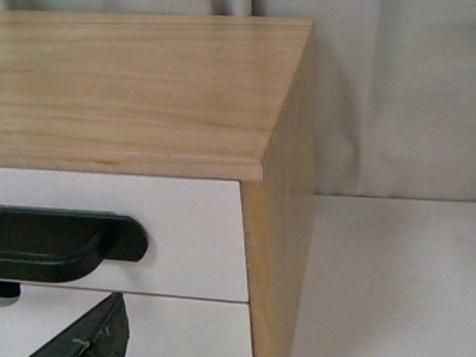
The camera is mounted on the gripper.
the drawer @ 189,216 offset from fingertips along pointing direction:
170 millimetres
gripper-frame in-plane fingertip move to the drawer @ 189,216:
left: 67 millimetres and down: 94 millimetres
